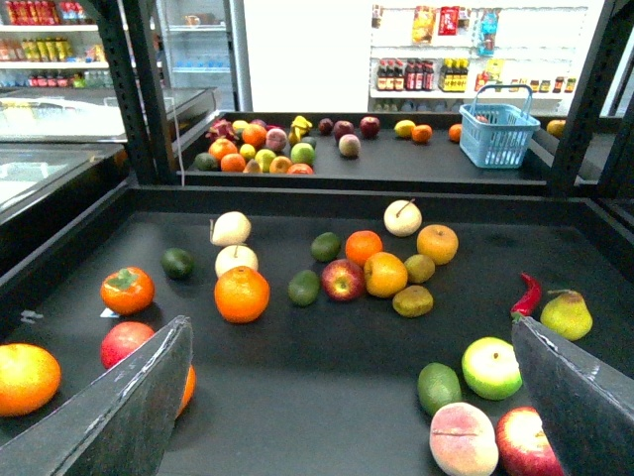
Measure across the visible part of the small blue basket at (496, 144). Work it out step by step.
Physical size ~ 25.1 cm
Edges: (463, 126), (540, 126)
Apparent size = 540 - 463 = 77 px
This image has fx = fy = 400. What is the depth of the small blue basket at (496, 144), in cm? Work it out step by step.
Distance = focal length * physical size / apparent size = 400 * 25.1 / 77 = 130.4 cm
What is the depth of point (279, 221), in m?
1.018
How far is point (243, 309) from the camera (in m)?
0.668
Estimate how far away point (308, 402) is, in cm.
56.4
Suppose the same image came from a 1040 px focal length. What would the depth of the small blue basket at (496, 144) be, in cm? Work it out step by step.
Distance = focal length * physical size / apparent size = 1040 * 25.1 / 77 = 339.0 cm
